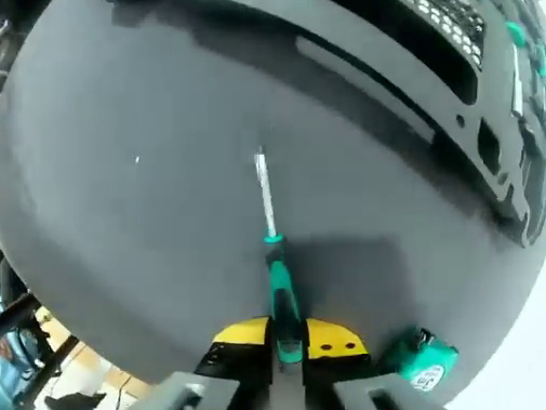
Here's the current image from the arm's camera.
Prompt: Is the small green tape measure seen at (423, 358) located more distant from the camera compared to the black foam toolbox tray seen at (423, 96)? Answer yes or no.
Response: Yes.

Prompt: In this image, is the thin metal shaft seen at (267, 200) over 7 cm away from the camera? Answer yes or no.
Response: Yes.

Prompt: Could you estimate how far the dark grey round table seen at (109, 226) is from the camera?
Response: That's 9.9 cm.

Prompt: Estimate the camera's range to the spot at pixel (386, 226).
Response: Its depth is about 10.6 cm.

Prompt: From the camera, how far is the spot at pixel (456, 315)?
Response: Approximately 11.8 cm.

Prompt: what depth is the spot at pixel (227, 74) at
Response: Depth: 9.4 cm.

